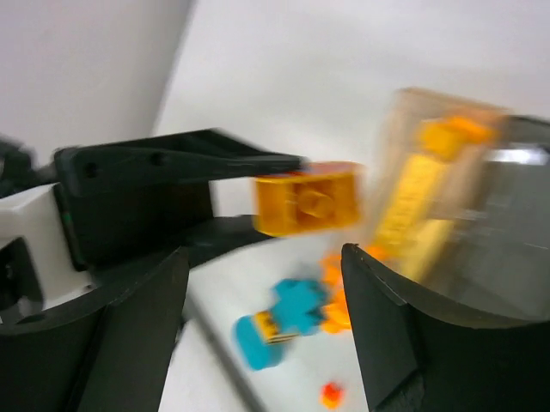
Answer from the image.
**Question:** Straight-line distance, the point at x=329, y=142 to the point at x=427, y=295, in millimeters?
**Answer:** about 315 mm

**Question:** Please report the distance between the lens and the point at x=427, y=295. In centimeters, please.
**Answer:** about 8.8 cm

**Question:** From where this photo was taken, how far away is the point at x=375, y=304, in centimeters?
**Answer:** about 9.9 cm

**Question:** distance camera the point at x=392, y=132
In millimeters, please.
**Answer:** about 333 mm

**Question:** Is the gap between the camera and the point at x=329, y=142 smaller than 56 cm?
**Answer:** yes

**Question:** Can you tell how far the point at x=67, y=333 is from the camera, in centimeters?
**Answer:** about 6.3 cm

